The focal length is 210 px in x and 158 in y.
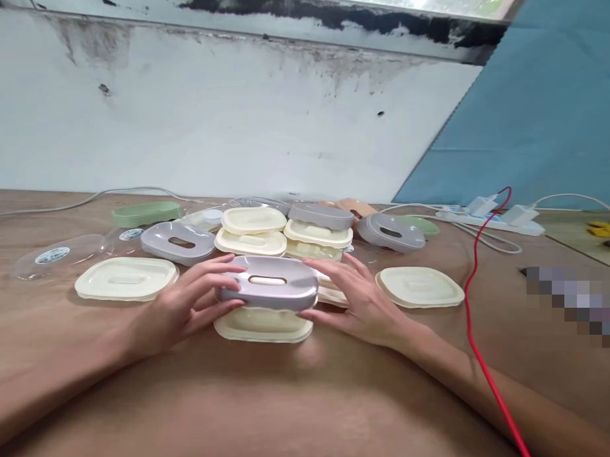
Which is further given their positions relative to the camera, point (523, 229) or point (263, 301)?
point (523, 229)

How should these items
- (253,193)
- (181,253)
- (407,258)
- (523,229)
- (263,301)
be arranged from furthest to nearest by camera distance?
(523,229), (253,193), (407,258), (181,253), (263,301)

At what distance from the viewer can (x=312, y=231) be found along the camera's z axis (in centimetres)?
42.8

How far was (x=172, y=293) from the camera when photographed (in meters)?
0.20

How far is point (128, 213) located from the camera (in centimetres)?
38.1

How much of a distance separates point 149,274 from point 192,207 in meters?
0.23

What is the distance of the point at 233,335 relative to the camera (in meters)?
0.26

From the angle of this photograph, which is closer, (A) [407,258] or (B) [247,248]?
(B) [247,248]

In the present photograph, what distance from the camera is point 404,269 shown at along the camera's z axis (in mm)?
412

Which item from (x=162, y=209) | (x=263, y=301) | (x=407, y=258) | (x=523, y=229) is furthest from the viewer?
(x=523, y=229)

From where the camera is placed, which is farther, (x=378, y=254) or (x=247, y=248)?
(x=378, y=254)

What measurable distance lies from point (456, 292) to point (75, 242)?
682mm

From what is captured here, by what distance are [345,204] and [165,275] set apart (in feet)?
1.41

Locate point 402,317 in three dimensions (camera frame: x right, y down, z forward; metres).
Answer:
(0.115, 0.142, 0.274)

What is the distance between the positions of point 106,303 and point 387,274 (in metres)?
0.45

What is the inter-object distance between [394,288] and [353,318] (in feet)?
0.50

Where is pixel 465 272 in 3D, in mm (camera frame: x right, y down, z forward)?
(312, 115, 467)

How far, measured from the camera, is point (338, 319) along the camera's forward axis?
9.84 inches

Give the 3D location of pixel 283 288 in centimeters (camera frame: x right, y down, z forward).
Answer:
(-2.8, 10.2, 26.9)

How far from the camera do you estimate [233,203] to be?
1.574 ft

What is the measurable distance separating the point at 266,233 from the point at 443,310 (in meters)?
0.33

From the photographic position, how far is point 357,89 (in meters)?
0.44

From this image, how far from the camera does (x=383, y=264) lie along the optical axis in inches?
17.16
